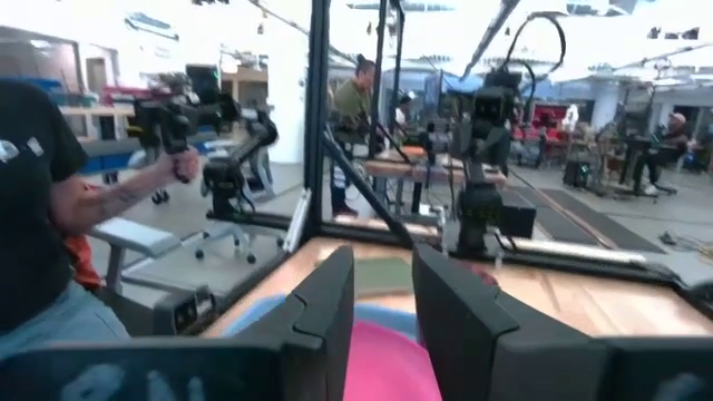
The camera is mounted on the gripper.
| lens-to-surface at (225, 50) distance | 4.47 meters. |
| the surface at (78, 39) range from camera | 3.71 meters. |
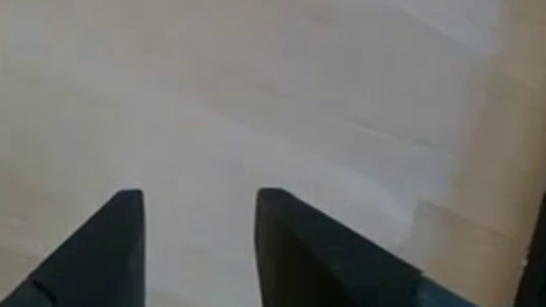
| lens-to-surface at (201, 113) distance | 0.17 meters. |
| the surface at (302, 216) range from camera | 0.10 meters. |
